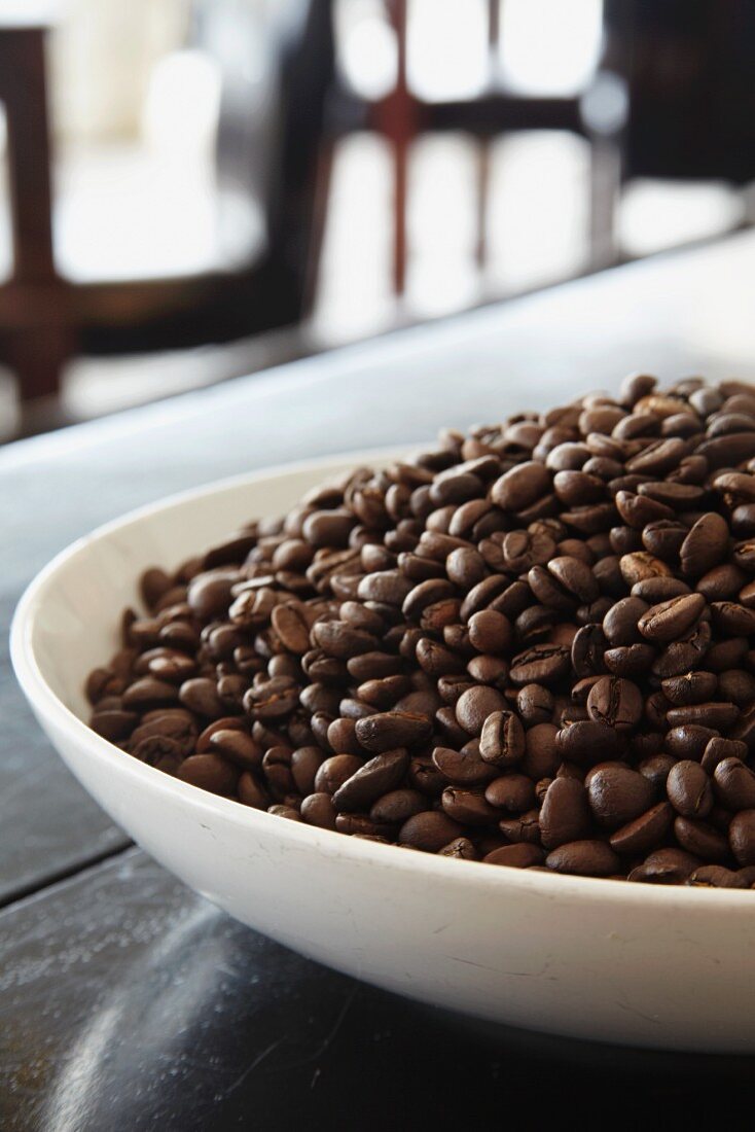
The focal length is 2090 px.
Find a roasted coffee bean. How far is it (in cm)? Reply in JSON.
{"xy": [393, 731], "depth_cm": 33.1}
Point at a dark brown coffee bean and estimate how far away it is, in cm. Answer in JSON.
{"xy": [666, 868], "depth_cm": 30.3}
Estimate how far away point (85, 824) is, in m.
0.392
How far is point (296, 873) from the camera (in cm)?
29.8
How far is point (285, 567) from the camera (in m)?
0.388
